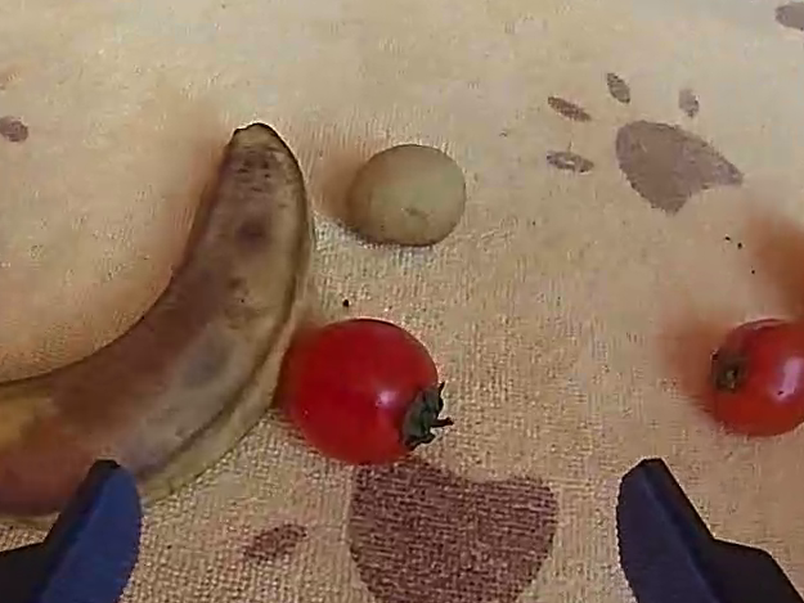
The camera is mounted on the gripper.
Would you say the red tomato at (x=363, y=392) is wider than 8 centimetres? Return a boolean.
False

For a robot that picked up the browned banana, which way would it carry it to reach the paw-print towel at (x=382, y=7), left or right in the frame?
Right

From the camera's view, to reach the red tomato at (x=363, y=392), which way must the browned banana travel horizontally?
Right

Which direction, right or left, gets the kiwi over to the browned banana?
Left

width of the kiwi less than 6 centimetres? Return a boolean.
True

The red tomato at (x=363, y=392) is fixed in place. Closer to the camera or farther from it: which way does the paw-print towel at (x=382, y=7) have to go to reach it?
Closer

